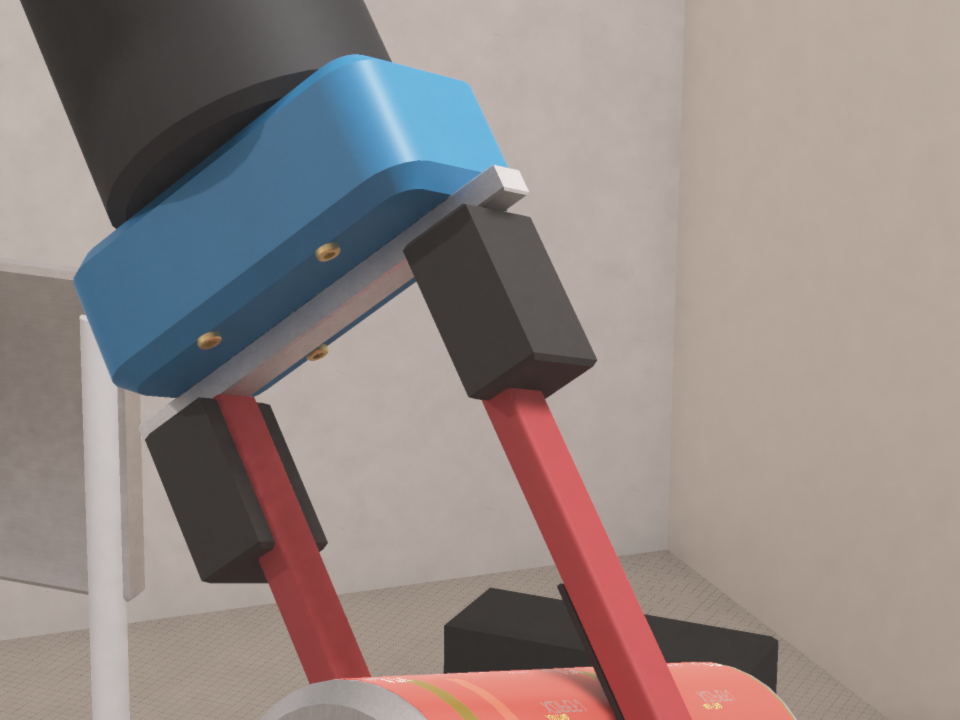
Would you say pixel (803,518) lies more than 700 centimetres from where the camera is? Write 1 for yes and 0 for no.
0
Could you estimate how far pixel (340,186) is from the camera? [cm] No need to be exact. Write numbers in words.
Fifty-four centimetres.
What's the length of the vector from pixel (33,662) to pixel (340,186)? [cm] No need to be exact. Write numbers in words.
Three hundred one centimetres.
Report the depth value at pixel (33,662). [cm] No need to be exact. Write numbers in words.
Three hundred forty-eight centimetres.
